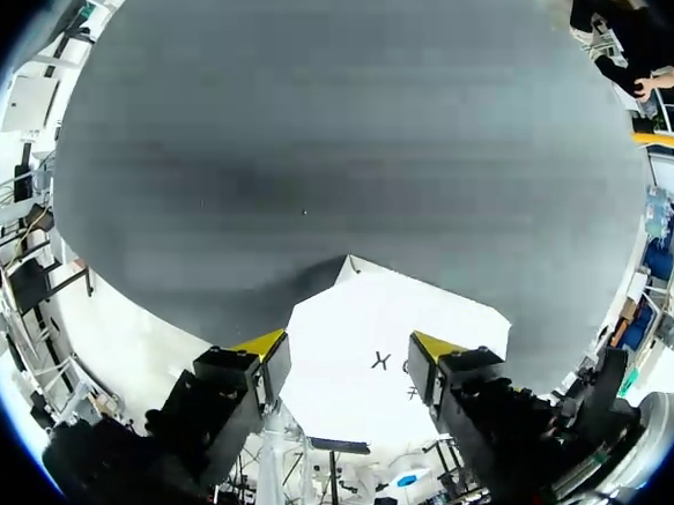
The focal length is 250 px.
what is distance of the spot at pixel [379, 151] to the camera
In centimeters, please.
Close to 19.6 cm.
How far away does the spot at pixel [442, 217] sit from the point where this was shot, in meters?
Close to 0.216 m.
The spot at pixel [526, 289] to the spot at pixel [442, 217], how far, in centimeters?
They're about 17.5 cm apart.
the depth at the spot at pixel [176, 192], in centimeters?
19.6 cm.
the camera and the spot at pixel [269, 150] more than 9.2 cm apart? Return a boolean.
True
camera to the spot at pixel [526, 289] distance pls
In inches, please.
The camera is 9.8 in from the spot at pixel [526, 289].
